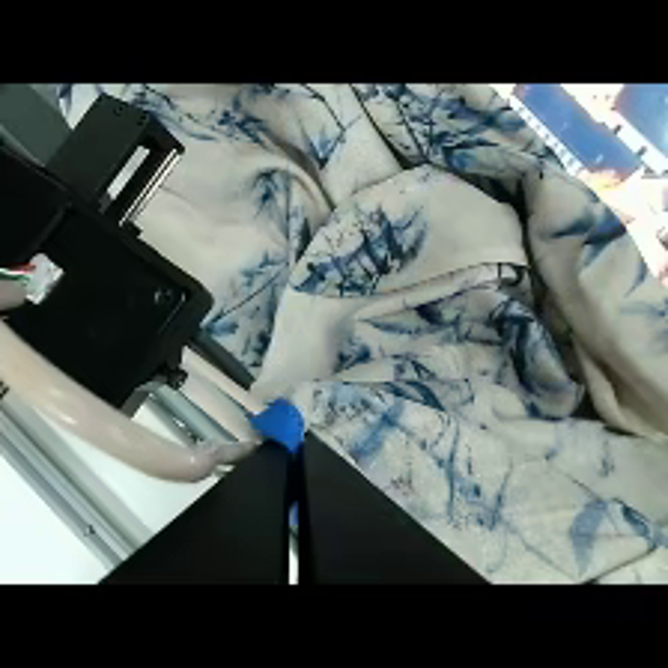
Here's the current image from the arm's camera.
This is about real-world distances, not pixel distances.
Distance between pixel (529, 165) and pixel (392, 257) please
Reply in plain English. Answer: My estimate is 9.4 centimeters.
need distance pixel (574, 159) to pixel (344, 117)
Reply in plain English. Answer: It comes to 13.8 centimeters.
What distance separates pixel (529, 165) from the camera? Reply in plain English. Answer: The depth is 39.4 centimeters.
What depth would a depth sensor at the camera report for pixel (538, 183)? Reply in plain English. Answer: Around 39.2 centimeters.
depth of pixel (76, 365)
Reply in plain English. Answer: Maybe 23.6 centimeters.
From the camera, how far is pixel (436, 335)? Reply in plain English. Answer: I'd estimate 39.7 centimeters.
